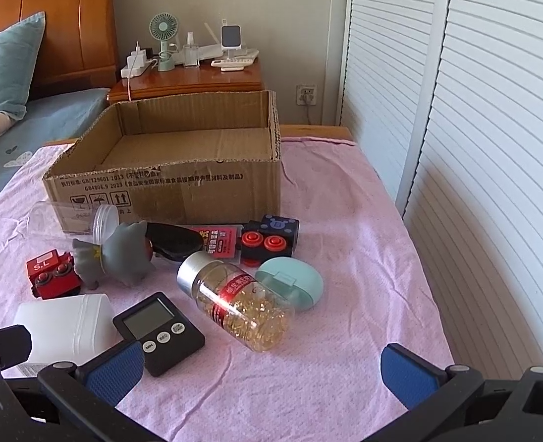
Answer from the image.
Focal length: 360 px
The red toy train at (50, 273) has a depth from the camera of 297 millimetres.
The vector from the red toy train at (50, 273) to the capsule bottle at (238, 308) has a length of 187 millimetres.
From where the picture was taken, the black timer at (159, 332) is about 274 millimetres away.
The z-distance from the camera to the white plastic container at (62, 324) is 238 millimetres.
